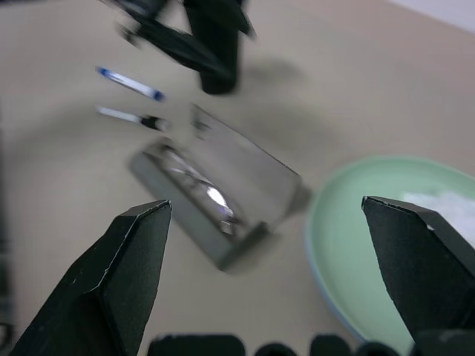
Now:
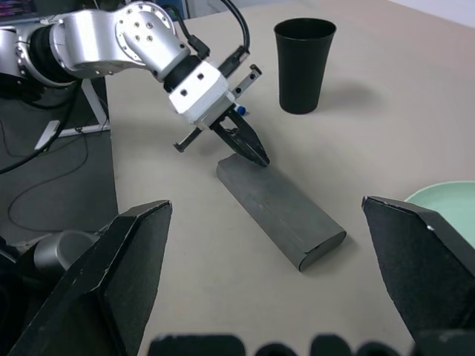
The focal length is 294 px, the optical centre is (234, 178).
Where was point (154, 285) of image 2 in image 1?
on the gripper
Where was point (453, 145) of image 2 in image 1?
[367, 115]
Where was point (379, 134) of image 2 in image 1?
[300, 109]
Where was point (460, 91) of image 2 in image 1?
[370, 63]
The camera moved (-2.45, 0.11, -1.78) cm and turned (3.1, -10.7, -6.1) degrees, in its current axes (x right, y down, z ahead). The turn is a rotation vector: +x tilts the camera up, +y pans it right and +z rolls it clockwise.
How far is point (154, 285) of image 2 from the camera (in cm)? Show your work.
Same point in image 1: it moves with the camera, so can't triangulate
Depth ≈ 8.5 cm
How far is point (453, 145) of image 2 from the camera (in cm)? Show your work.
Same point in image 1: (367, 115)
Lens distortion: small
Corrected for the turn = (367, 115) rotated by (-3.1, 10.7, 6.1) degrees = (444, 144)
Parallax in x = 444 − 453 = -9 px, too small to triangulate
Depth ≈ 34.6 cm
